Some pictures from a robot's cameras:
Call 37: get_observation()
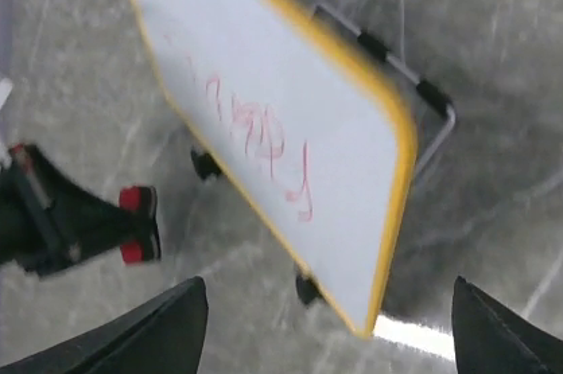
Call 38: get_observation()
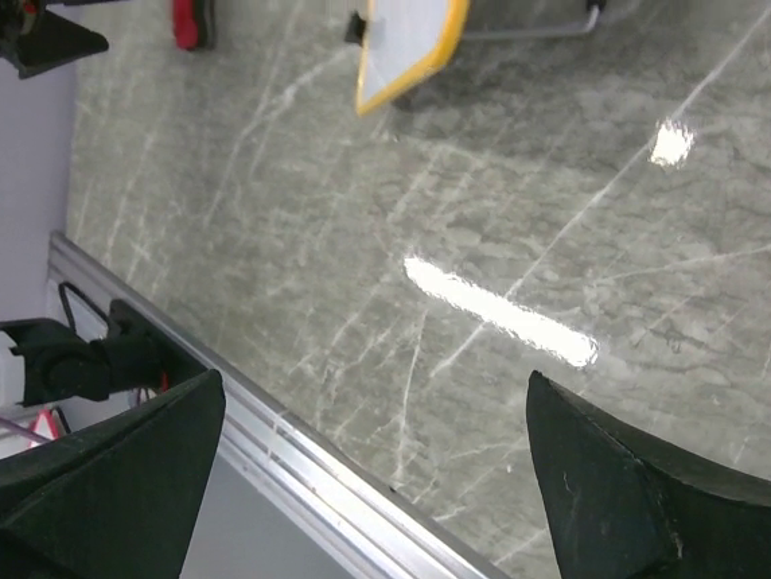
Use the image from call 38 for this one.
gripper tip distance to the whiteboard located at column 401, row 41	186 mm.
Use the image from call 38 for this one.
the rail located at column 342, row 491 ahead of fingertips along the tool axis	97 mm.
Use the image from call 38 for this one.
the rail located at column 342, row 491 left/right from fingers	Left: 38 mm.
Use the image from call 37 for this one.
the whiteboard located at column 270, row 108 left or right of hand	Left.
